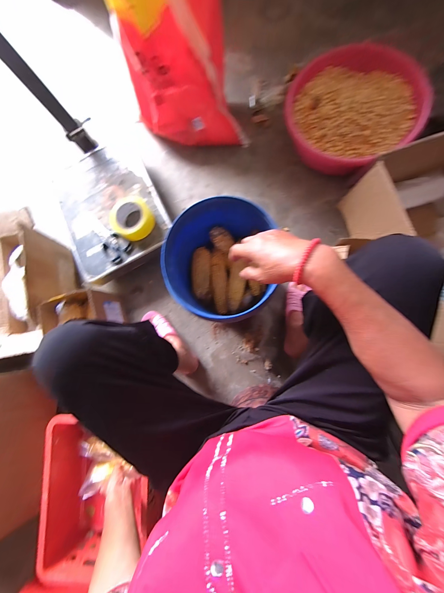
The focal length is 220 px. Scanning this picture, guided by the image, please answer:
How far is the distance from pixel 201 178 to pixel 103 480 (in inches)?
37.19

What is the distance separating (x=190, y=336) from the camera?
71.5cm

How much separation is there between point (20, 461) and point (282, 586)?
2.331 ft

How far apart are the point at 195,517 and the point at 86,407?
199 millimetres

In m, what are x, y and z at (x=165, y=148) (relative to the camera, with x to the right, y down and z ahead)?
(-0.206, -0.532, 0.792)

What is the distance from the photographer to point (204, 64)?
1.975ft

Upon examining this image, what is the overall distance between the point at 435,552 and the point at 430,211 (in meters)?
0.815

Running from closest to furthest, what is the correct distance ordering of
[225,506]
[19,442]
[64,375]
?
[225,506] → [64,375] → [19,442]

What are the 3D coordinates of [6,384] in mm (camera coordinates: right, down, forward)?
(-547, 224, 558)

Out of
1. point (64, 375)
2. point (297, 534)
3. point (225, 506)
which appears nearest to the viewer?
point (297, 534)

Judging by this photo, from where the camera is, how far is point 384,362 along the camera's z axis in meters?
0.234

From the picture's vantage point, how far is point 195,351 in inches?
27.20

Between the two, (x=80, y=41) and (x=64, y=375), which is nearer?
(x=64, y=375)

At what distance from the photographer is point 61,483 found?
1.883 feet

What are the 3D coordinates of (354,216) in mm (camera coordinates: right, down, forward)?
(353, -214, 585)

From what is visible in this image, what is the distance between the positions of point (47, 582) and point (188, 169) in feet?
3.837

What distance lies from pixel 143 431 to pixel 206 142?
82.2 centimetres

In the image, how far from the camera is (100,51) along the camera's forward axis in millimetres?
846

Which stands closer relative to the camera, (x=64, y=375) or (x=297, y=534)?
(x=297, y=534)

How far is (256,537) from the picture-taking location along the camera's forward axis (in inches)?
6.74

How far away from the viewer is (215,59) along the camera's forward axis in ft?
2.178

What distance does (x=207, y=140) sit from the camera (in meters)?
0.721

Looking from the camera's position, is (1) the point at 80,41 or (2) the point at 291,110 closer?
(2) the point at 291,110
